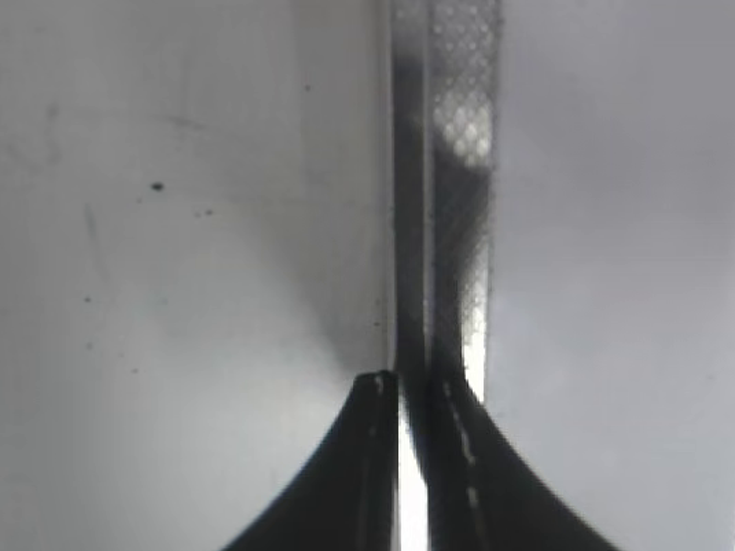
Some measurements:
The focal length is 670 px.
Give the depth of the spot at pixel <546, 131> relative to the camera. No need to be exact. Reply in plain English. Relative to the camera, the spot at pixel <546, 131> sits at a depth of 106 mm.
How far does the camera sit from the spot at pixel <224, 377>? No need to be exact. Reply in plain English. The spot at pixel <224, 377> has a depth from the camera of 124 mm.
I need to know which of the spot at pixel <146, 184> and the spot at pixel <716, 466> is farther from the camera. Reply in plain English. For the spot at pixel <146, 184> versus the spot at pixel <716, 466>, the deeper object is the spot at pixel <716, 466>.
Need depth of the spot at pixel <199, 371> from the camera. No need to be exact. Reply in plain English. From where the picture was taken, the spot at pixel <199, 371> is about 123 mm away.
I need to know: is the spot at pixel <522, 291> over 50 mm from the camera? Yes
